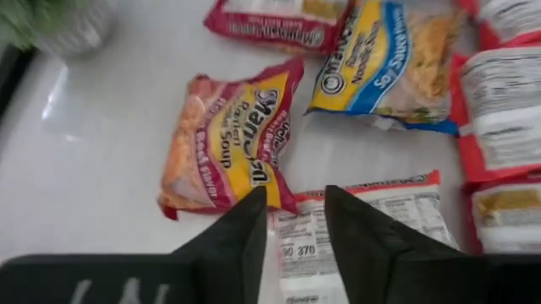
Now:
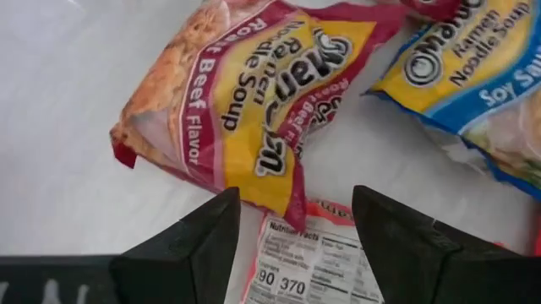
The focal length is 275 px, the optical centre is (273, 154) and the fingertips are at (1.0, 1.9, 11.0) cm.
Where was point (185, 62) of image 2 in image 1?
[188, 140]
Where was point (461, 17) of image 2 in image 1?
[343, 44]
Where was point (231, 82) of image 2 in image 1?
[217, 140]
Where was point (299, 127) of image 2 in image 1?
[268, 149]
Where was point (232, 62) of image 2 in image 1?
[214, 129]
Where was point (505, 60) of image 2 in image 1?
[380, 57]
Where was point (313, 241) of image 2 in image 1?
[308, 216]
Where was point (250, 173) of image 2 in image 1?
[249, 187]
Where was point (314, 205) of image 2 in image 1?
[301, 195]
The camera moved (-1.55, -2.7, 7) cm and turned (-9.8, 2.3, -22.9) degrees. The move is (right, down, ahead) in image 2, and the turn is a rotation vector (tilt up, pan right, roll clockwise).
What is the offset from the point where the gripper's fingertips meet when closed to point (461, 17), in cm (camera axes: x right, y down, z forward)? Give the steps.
In image 1: (343, 44)
Lens distortion: small
Corrected for the turn = (343, 44) rotated by (9.8, -2.3, 22.9) degrees = (386, 26)
Disparity in x = 386 − 461 = -75 px
Pixels from centre = 386 − 273 = 113 px
Depth = (focal length × move right − pixels from centre × move ahead) / disparity = (275 × (-1.55) − 113 × 7) / (-75) = (-426.25 − 791) / (-75) = -1217.25 / (-75) = 16.2 cm
Right of the camera ≈ 11.2 cm
Down from the camera ≈ -8.2 cm
Offset = (right, down, depth) − fingertips = (11.2, -8.2, 16.2) − (1.0, 1.9, 11.0) = (10.2, -10.1, 5.2) cm
Between the fingers? no
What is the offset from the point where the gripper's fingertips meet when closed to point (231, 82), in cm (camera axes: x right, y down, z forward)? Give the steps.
In image 1: (217, 140)
Lens distortion: small
Corrected for the turn = (217, 140) rotated by (9.8, -2.3, 22.9) degrees = (224, 69)
Disparity in y = 69 − 82 = -13 px
Pixels from centre = 69 − 154 = -85 px
Depth = (focal length × move down − pixels from centre × move ahead) / disparity = (275 × (-2.7) − (-85) × 7) / (-13) = (-742.5 − (-595)) / (-13) = -147.5 / (-13) = 11.3 cm
Right of the camera = (x − centre x) × depth / focal length = (231 − 273) × 11.3 / 275 = -1.7 cm
Down from the camera = (y − centre y) × depth / focal length = (82 − 154) × 11.3 / 275 = -3.0 cm
Offset = (right, down, depth) − fingertips = (-1.7, -3.0, 11.3) − (1.0, 1.9, 11.0) = (-2.7, -4.9, 0.3) cm
Between the fingers? no
